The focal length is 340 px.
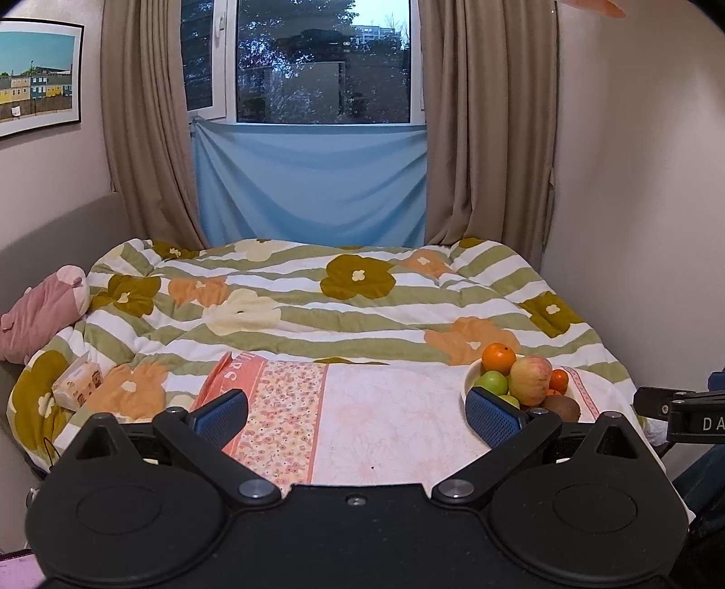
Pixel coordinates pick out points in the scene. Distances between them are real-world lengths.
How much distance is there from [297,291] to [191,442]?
1.081 meters

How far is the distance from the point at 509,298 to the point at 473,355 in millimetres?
415

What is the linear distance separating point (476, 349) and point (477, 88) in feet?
3.424

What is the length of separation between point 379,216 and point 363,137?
1.344 ft

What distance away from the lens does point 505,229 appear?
58.85 inches

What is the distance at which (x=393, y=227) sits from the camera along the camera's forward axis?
1.677 metres

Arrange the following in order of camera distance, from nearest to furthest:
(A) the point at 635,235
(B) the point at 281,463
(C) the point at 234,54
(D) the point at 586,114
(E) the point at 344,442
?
(B) the point at 281,463 → (E) the point at 344,442 → (A) the point at 635,235 → (D) the point at 586,114 → (C) the point at 234,54

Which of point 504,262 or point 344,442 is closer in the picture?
point 344,442

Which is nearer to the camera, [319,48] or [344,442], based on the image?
[344,442]

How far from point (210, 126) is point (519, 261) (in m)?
1.545

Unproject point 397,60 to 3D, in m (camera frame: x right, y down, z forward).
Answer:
(0.192, -1.215, 1.268)

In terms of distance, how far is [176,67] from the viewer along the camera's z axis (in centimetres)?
105.3

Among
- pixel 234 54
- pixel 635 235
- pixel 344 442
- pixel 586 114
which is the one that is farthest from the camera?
pixel 234 54

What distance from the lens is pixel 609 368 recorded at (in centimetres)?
74.0

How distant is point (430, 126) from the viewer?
126.8cm

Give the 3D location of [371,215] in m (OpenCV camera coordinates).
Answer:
(0.070, -0.498, 1.641)

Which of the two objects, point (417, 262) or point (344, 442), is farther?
point (417, 262)

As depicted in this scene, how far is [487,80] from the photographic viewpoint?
3.557 ft

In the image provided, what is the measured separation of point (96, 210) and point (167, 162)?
1.306ft

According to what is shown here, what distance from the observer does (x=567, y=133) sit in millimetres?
1143

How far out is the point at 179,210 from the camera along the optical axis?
4.609 ft

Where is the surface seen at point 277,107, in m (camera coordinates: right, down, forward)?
(-0.381, -0.995, 1.367)

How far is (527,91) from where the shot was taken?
113.0 centimetres
